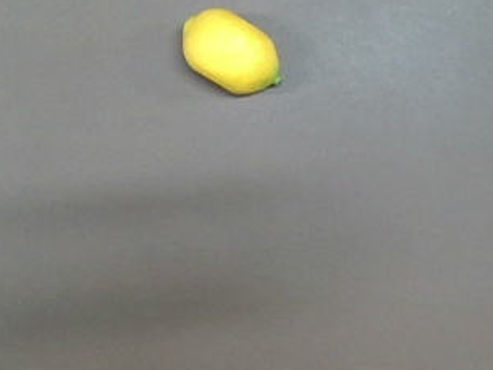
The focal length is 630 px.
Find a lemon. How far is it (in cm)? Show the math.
Position in the image: (227, 49)
Edge pixels: (184, 24), (280, 80)
Size in the image = √((280 - 184)² + (80 - 24)²) = 111 px
True size ≈ 9.4 cm
Depth = focal length · true size / size in the image = 630 · 9.4 / 111 = 53.4 cm
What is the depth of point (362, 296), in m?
0.61
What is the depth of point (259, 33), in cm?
52.3
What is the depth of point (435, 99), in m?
0.56
